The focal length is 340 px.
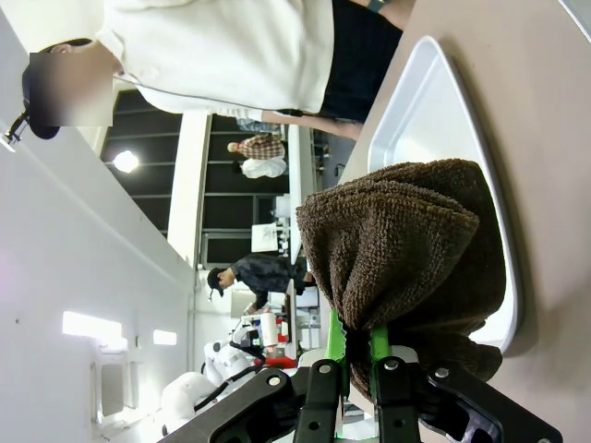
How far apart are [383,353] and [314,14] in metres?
0.69

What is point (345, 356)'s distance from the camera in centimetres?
11.2

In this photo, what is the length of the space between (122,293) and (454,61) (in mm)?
3465

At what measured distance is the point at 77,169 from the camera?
2.30 m

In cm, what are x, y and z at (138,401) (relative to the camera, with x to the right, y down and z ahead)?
(-162.4, 181.3, 304.9)

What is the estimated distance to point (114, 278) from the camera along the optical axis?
2.94m

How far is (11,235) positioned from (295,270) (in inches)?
80.10

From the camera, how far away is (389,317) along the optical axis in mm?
116

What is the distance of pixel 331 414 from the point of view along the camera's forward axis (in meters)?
0.08

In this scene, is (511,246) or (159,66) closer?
(511,246)

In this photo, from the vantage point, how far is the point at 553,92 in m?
0.18

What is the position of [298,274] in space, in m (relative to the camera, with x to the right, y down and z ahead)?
(0.063, 0.332, 2.605)

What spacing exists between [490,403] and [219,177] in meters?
6.58

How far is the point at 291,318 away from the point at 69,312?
1.70 m

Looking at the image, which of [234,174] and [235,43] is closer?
[235,43]

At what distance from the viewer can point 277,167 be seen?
5.88 m

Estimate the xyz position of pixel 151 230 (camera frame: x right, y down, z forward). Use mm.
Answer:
(-1801, -21, 4131)

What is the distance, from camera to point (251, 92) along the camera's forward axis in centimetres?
72.4

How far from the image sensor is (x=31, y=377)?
148.6cm

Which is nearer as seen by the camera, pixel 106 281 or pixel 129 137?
pixel 106 281

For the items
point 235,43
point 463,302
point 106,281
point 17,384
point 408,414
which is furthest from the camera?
point 106,281

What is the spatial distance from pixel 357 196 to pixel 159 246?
4.66m

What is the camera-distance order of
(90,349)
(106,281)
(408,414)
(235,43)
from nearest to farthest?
(408,414), (235,43), (90,349), (106,281)
